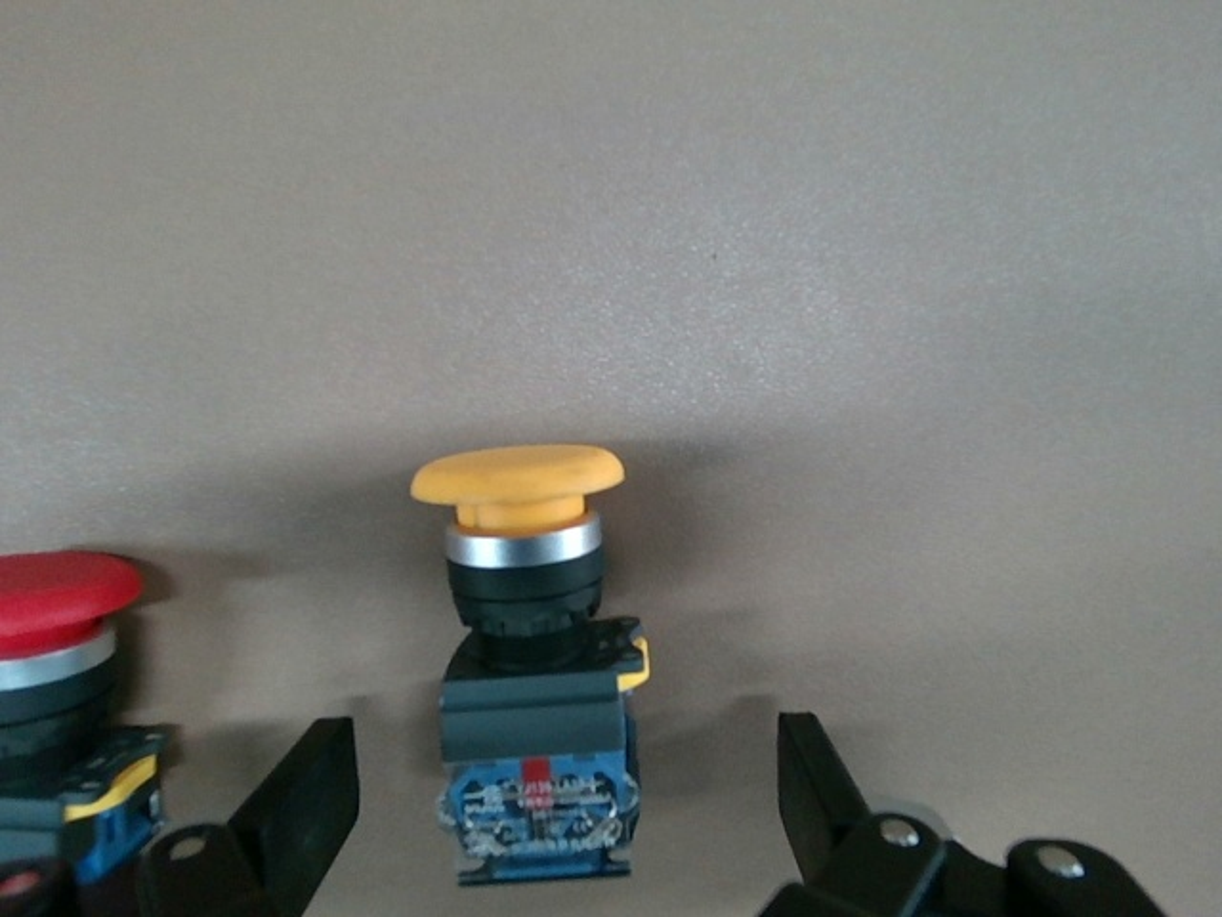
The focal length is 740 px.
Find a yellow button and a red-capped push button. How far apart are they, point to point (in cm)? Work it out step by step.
Yellow button: pixel (516, 488), depth ~ 13.5 cm
Red-capped push button: pixel (58, 593), depth ~ 13.7 cm
Gap across the image ~ 8.9 cm
Depth gap = 13.7 - 13.5 = 0.2 cm
Distance = sqrt(gap across the image**2 + depth gap**2) = sqrt(8.9**2 + 0.2**2) = 8.9 cm
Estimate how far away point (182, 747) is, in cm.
16.2
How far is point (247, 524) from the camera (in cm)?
15.7
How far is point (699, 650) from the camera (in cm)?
16.0
